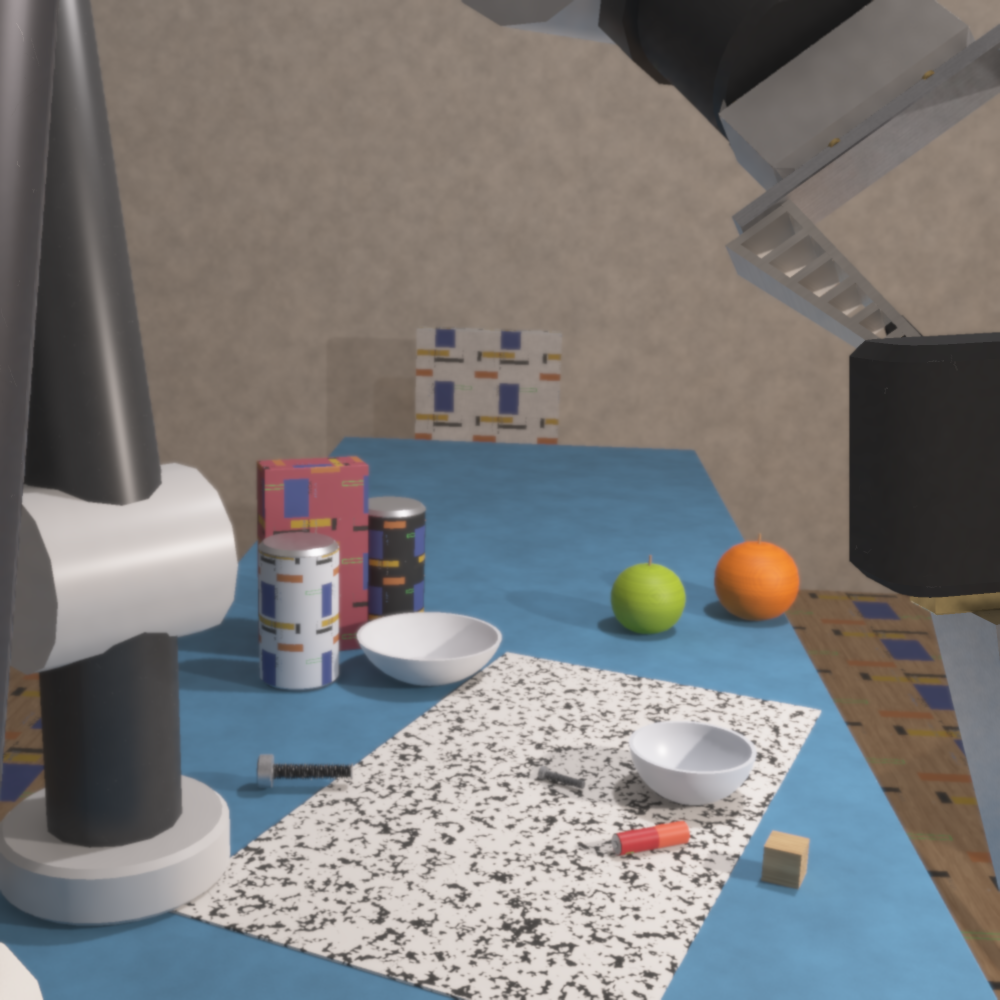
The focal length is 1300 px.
depth from camera for the can at (395, 556)
Use a full sentence.
=> The z-distance from the camera to the can at (395, 556) is 119.6 centimeters.
Could you estimate how far the bowl at (429, 644) is from the camera? Use a full sentence.
=> The depth of the bowl at (429, 644) is 116.5 centimeters.
Note to self: check how much farther the point at (521, 218) is from the camera than the cube at (785, 859). Use a full sentence.
=> How much farther the point at (521, 218) is than the cube at (785, 859) from the camera: 314.0 centimeters.
Depth of the bolt at (560, 778) from the viewer? Use a full sentence.
=> The bolt at (560, 778) is at a depth of 92.0 centimeters.
Compute the norm of the vector from the bolt at (560, 778) to the point at (521, 218). Use a full sentence.
=> Going straight from the bolt at (560, 778) to the point at (521, 218) covers 319.2 centimeters.
Distance of the point at (948, 126) from the lens? Use a full sentence.
=> The estimated depth of the point at (948, 126) from the camera is 40.6 centimeters.
Is the point at (871, 587) less than 700 centimeters away from where the picture was taken? Answer yes or no.
=> Yes.
